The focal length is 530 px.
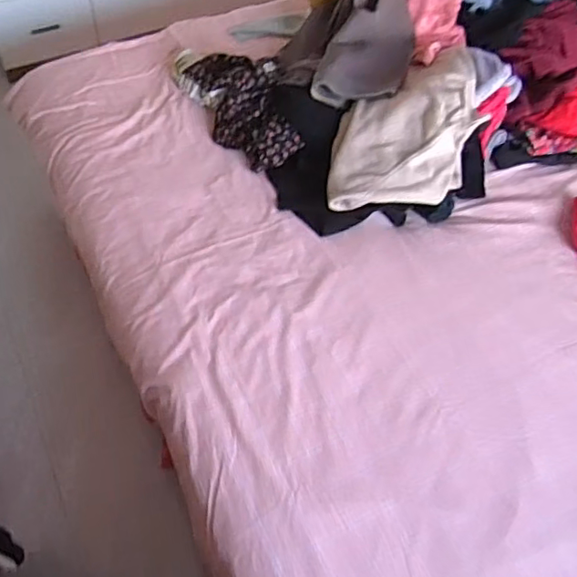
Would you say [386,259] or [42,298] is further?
[42,298]

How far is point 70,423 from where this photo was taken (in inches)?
56.10

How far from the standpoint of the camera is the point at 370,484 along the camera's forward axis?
942mm

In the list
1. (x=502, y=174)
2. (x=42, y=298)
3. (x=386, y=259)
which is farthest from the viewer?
(x=42, y=298)

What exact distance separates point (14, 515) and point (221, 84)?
4.217 feet

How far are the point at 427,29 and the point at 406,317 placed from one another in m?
0.872

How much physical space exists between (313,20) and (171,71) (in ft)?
1.402

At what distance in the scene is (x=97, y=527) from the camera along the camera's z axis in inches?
52.79

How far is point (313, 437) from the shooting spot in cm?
97.2

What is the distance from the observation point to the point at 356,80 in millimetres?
1316

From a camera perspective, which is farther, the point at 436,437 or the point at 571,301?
the point at 571,301

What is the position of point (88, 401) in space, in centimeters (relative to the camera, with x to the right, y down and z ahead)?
(-57.6, 32.6, 145.9)

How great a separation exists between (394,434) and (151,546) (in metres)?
0.786

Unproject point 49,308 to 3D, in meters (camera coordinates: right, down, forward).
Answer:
(-0.765, 0.065, 1.607)

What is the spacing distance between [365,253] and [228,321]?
1.163ft

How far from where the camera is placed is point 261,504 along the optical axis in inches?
35.17

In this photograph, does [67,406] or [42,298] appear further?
[42,298]

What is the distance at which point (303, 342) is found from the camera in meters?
1.075

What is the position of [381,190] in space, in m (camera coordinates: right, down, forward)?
(0.201, -0.221, 1.240)

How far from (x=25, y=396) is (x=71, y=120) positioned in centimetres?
80.3

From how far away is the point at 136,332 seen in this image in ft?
3.414

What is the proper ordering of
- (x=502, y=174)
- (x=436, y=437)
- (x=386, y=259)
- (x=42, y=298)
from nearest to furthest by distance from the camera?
1. (x=436, y=437)
2. (x=386, y=259)
3. (x=502, y=174)
4. (x=42, y=298)

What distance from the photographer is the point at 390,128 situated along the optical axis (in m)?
1.237
